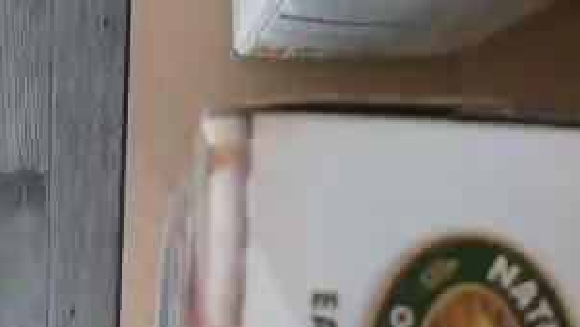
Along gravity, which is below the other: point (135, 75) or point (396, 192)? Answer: Point (135, 75).
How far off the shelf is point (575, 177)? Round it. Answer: Around 20 centimetres.
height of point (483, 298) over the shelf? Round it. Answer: Around 20 centimetres.
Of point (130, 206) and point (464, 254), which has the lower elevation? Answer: Point (130, 206).
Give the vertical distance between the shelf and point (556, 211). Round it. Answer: Around 20 centimetres.
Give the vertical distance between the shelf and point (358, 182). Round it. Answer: Around 20 centimetres.
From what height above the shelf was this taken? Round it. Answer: Around 32 centimetres.
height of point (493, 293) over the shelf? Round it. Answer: Around 20 centimetres.
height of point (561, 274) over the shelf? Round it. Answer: Around 20 centimetres.
